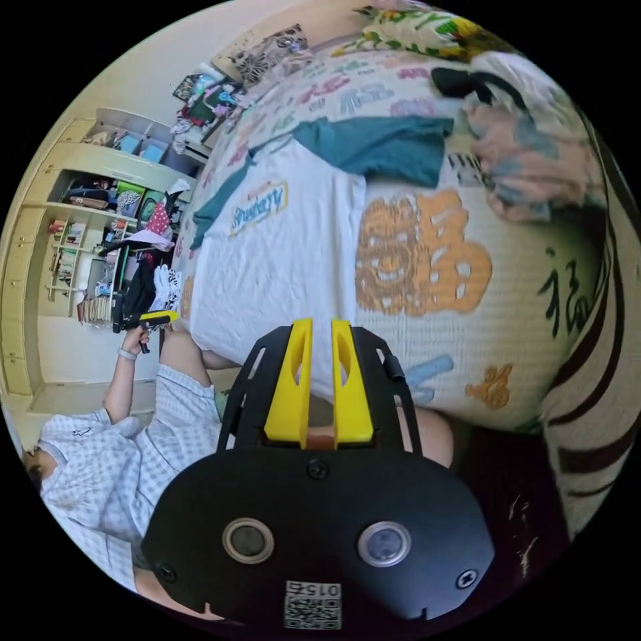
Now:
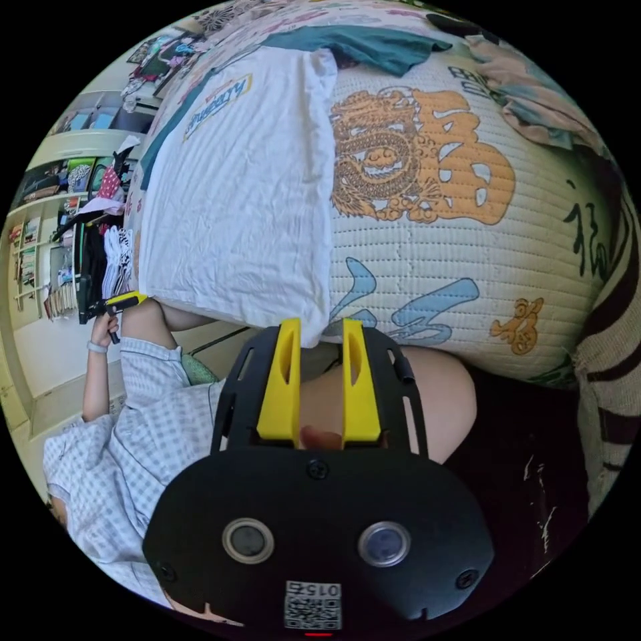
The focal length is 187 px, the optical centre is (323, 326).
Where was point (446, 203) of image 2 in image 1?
[432, 300]
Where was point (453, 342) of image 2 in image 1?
[436, 402]
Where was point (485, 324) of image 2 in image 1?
[460, 387]
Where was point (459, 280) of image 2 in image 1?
[439, 357]
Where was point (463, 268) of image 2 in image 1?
[442, 348]
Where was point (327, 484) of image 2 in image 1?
on the gripper
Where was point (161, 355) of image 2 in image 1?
[196, 390]
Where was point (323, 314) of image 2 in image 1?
hidden
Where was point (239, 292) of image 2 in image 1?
hidden
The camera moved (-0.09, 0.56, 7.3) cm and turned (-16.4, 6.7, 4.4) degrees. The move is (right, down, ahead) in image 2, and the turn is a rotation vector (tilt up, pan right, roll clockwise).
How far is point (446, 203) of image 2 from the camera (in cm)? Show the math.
Match in image 1: (432, 300)
Lens distortion: too large to triangulate
Estimated depth: about 10.8 cm
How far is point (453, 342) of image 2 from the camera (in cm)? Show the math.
Match in image 1: (436, 402)
Lens distortion: too large to triangulate
Estimated depth: about 13.9 cm
